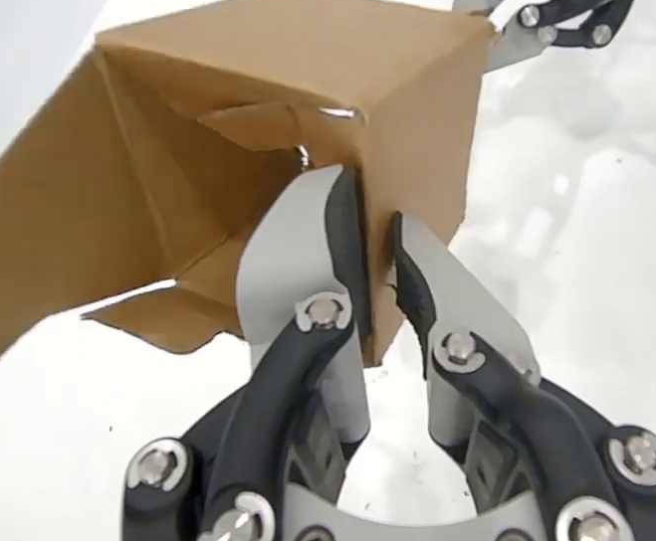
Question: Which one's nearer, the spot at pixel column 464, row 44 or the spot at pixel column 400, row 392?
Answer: Pretty sure it's the spot at pixel column 464, row 44.

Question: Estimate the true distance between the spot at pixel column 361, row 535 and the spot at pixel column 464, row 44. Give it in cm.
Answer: Just about 13.6 cm.

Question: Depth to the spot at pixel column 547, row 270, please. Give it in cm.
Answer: Estimated at 30.5 cm.

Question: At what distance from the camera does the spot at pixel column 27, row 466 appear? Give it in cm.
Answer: Looks like 39.0 cm.

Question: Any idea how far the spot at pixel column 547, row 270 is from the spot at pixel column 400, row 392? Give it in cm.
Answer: Best guess: 12.9 cm.

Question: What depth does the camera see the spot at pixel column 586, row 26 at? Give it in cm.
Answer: Around 17.7 cm.

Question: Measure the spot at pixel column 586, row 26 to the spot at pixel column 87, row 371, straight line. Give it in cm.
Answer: They're about 39.4 cm apart.

